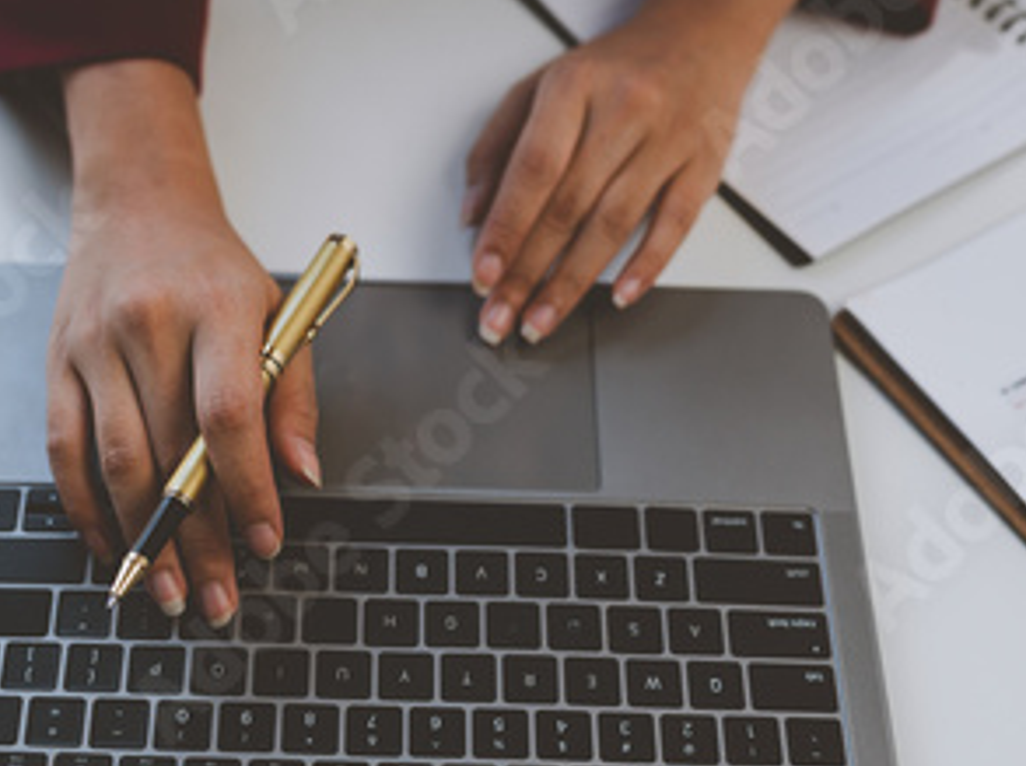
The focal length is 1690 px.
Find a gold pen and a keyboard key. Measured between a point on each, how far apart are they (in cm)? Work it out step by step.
Gold pen: pixel (274, 362), depth ≈ 53.8 cm
Keyboard key: pixel (421, 522), depth ≈ 53.6 cm
Offset across the image ≈ 6.9 cm
Depth offset = 53.8 − 53.6 = 0.2 cm
Total distance = √(offset across the image² + depth offset²) = √(6.9² + 0.2²) = 6.9 cm
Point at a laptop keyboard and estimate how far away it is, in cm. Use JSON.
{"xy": [404, 659], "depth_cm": 51.5}
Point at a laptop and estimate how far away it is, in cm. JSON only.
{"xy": [421, 603], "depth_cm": 52.3}
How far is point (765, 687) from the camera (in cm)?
51.5
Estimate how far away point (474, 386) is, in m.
0.566
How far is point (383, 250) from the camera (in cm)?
59.8
